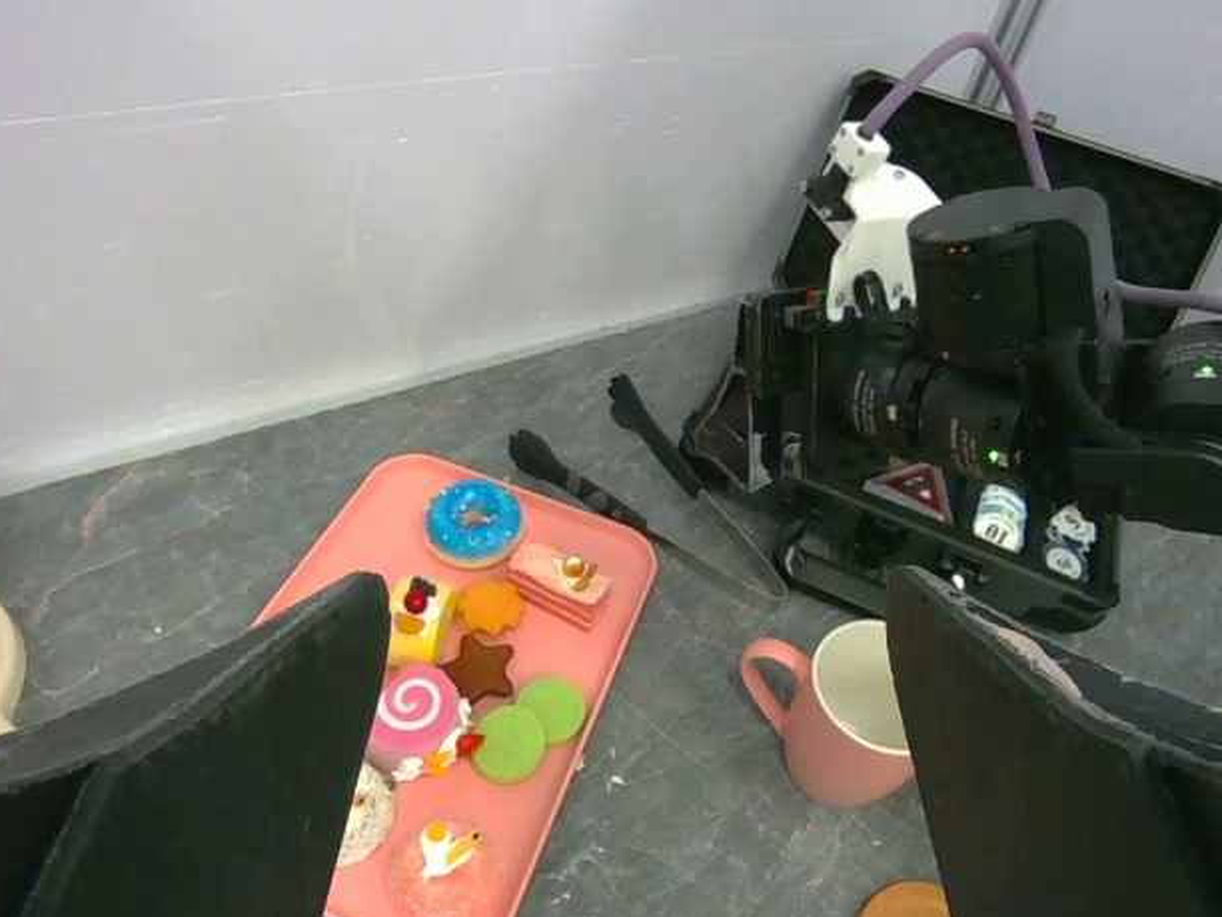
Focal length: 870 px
Give me the depth of the pink swirl pastry at pixel [422, 718]. Measure in mm.

Roughly 486mm.

Could you estimate how far the blue donut is from the camera? Measure in mm.

Estimated at 595mm.

How far is the pink swirl pastry at pixel [422, 718] from the pink tray at pixel [374, 534]? Measure in mm.

166mm or so.

distance camera the pink tray
Measure in mm.

Around 606mm.

What gripper opening do I need for the blue donut? Measure in mm.

I'd put it at 65mm.

